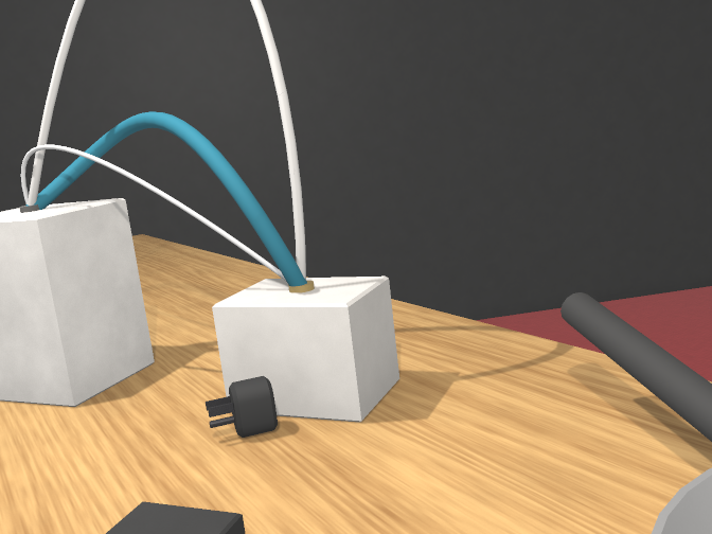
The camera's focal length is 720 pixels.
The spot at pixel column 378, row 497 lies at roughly 39.0 centimetres from the camera.
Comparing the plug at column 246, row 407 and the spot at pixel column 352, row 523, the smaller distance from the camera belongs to the spot at pixel column 352, row 523.
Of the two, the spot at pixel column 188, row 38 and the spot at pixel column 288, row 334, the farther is the spot at pixel column 188, row 38.
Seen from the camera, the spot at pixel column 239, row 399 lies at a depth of 47.0 centimetres.
